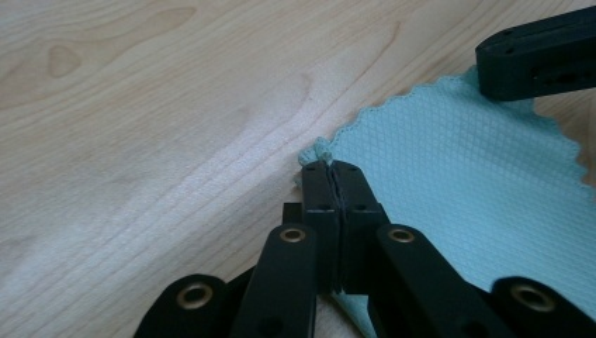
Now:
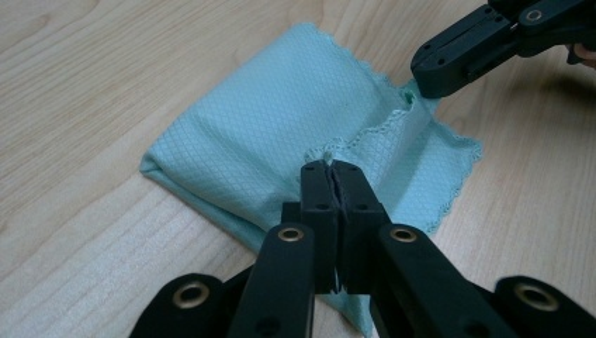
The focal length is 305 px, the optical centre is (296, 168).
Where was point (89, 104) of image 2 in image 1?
hidden
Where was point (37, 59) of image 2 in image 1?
[234, 195]
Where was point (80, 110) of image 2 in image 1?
hidden
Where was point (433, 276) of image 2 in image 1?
on the gripper
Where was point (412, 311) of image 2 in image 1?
on the gripper
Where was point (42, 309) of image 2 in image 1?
out of view
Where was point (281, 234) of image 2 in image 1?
on the gripper
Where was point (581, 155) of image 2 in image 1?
out of view
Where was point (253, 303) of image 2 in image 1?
on the gripper
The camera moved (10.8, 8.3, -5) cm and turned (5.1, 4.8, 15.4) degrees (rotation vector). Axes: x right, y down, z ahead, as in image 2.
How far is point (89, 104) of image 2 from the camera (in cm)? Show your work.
Same point in image 1: hidden, so can't triangulate
Depth by eye ~ 14.8 cm
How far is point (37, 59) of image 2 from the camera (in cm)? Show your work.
Same point in image 1: (234, 195)
Lens distortion: small
Corrected for the turn = (234, 195) rotated by (-5.1, -4.8, -15.4) degrees = (220, 243)
Shift in y = 243 - 59 = 184 px
Pixels from centre = 243 - 168 = 75 px
Depth = (focal length * move down - pixels from centre * move ahead) / shift = (305 * 8.3 - 75 * (-5)) / 184 = (2531.5 - (-375)) / 184 = 2906.5 / 184 = 15.8 cm
